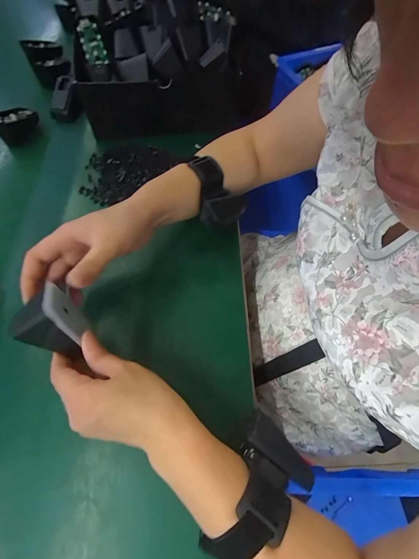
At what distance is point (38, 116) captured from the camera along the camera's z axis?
434 millimetres

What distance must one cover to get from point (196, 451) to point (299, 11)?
35.91 inches

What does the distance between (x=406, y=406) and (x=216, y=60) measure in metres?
0.458

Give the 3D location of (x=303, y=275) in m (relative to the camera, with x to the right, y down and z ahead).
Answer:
(0.093, -0.004, 0.268)

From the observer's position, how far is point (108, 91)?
38.3 cm

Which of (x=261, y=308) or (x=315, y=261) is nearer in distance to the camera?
(x=315, y=261)

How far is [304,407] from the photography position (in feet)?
1.172

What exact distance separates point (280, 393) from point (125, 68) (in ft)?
1.625

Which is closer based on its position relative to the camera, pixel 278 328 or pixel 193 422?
pixel 193 422

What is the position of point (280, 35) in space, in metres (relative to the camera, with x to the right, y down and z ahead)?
(0.173, -0.588, 0.662)

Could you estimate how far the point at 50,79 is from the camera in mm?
491

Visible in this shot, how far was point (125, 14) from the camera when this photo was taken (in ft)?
1.298

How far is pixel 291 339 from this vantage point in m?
0.338

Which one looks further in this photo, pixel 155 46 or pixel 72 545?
pixel 155 46

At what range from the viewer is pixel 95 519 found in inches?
9.42

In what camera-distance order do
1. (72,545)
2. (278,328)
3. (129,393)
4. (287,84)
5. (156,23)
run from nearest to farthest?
(129,393)
(72,545)
(278,328)
(156,23)
(287,84)

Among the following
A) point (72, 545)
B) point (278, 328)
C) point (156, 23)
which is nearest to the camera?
point (72, 545)

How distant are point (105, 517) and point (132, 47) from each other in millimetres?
560

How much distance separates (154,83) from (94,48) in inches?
4.98

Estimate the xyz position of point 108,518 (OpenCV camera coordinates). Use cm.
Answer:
(-9.1, 21.5, 24.1)

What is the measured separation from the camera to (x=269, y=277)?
39.2cm

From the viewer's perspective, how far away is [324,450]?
15.11 inches

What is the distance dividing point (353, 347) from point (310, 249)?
0.333 ft
